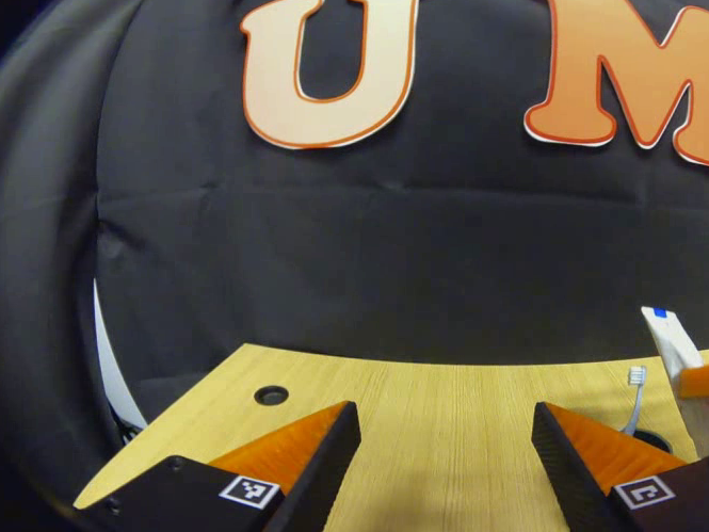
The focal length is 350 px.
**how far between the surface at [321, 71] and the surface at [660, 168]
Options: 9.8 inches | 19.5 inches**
19.5 inches

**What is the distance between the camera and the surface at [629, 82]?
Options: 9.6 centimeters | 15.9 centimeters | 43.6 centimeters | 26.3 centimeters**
26.3 centimeters

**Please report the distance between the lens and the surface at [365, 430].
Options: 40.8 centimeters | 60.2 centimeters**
40.8 centimeters

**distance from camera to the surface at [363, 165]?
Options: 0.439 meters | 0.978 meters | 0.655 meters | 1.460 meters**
0.439 meters

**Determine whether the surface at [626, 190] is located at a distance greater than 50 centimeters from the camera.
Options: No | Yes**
No

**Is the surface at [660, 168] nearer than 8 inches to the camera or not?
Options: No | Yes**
No

